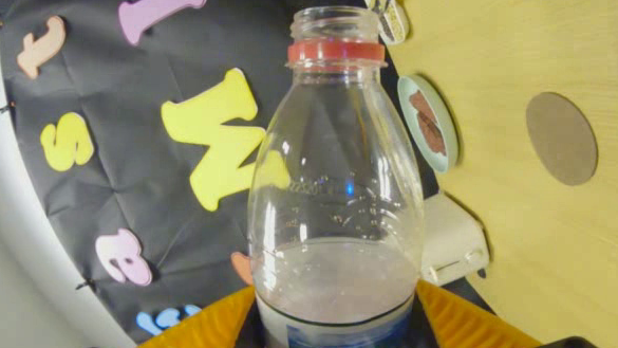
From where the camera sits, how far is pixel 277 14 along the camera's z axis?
2.566 feet

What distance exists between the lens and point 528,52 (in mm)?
264

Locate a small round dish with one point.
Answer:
(429, 123)

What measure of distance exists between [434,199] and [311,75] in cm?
66.7

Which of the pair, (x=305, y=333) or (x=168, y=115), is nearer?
(x=305, y=333)

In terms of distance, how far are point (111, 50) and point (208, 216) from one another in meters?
0.68

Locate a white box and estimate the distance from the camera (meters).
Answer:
[452,241], 0.549 meters

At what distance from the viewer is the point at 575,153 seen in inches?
10.12

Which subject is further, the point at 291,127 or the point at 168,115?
the point at 168,115

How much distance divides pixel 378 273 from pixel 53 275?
206.9 centimetres

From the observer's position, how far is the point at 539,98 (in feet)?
0.93

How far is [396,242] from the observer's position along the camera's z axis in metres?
0.10

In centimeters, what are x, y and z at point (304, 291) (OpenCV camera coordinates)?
(-0.2, 4.1, 9.9)

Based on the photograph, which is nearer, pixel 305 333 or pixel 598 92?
pixel 305 333

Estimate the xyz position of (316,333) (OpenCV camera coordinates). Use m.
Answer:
(0.002, 0.059, 0.101)

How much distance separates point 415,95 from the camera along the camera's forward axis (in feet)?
2.04

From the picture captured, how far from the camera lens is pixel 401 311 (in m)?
0.11

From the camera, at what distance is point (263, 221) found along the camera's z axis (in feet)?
0.34

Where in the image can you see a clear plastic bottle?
[337, 220]

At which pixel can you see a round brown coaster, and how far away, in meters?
[562,139], 0.270 meters

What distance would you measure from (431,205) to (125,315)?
4.497ft
